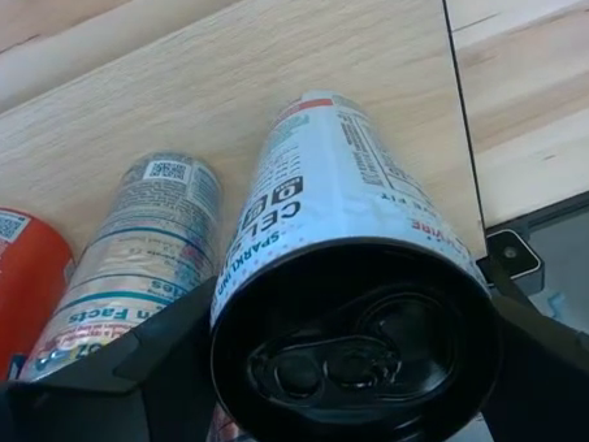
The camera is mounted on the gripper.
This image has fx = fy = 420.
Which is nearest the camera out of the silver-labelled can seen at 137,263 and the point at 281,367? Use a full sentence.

When the silver-labelled can seen at 137,263 and the point at 281,367 are compared by distance to the camera, the closer is the point at 281,367.

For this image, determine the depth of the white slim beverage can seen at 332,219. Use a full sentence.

The white slim beverage can seen at 332,219 appears at a camera distance of 7.5 cm.

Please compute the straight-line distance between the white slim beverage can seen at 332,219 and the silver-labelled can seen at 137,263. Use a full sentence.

The distance from the white slim beverage can seen at 332,219 to the silver-labelled can seen at 137,263 is 8.8 cm.

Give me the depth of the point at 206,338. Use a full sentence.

The point at 206,338 sits 8.1 cm from the camera.

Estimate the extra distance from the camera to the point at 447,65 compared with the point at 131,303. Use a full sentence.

The distance from the camera to the point at 447,65 minus the distance to the point at 131,303 comes out to 7.9 cm.

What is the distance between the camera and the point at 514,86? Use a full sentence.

In this image, the depth of the point at 514,86 is roughly 26.0 cm.

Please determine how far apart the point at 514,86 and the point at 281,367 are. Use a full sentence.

The point at 514,86 and the point at 281,367 are 25.6 cm apart.

